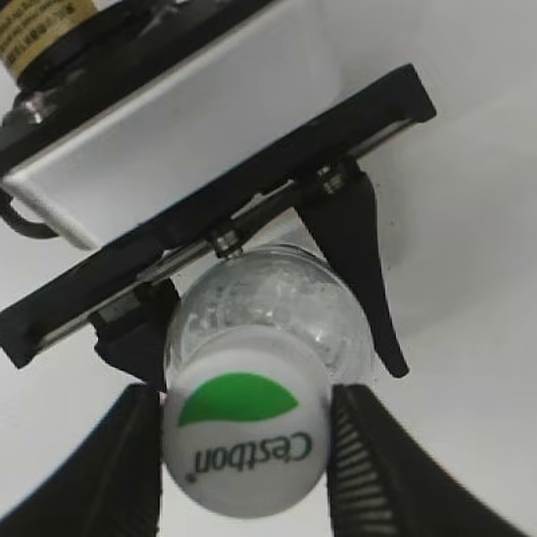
Input: How far are you from the white cap near x=243, y=441? Measure from the fingertips. Use inches.
Output: 0.5 inches
